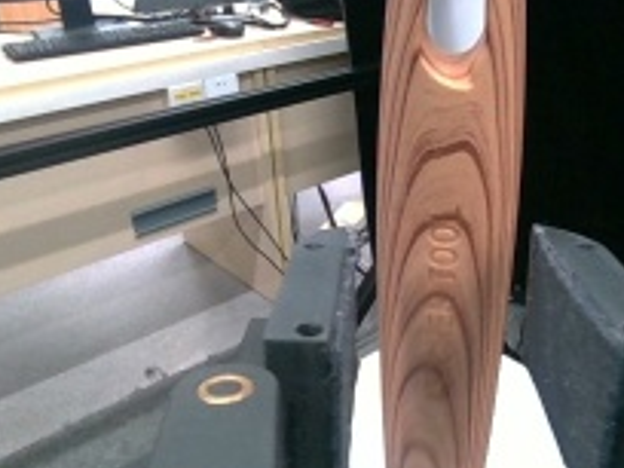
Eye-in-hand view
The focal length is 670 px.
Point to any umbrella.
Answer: I can't spot any umbrella.
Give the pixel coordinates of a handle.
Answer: <445, 230>
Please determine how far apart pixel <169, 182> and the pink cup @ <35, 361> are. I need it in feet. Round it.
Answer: I can't spot any pink cup.
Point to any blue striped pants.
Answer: I don't see the blue striped pants anywhere in the frame.
